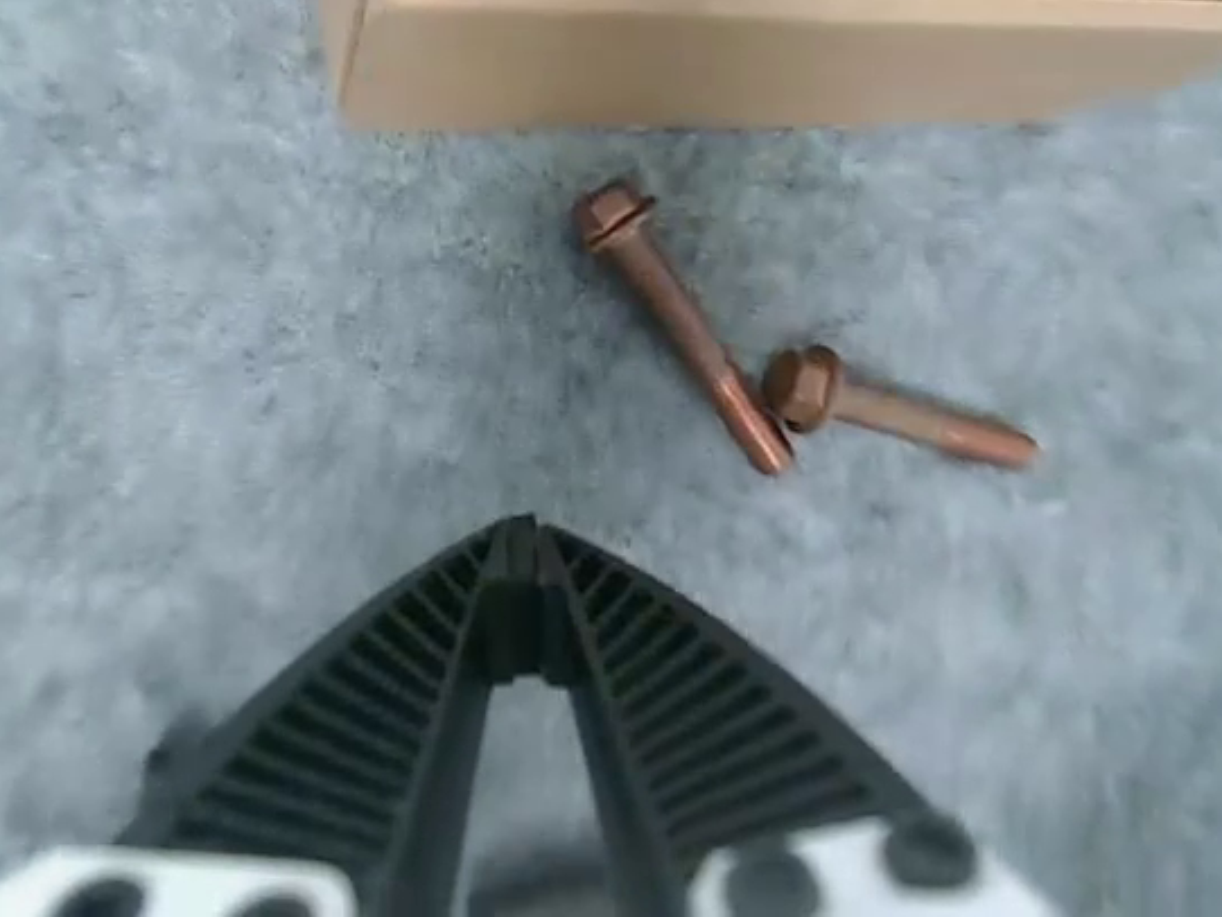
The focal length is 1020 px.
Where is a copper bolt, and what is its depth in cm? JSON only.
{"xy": [611, 215], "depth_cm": 21.5}
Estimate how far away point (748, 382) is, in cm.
23.1
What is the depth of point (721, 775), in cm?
8.7
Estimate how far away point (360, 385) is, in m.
0.211
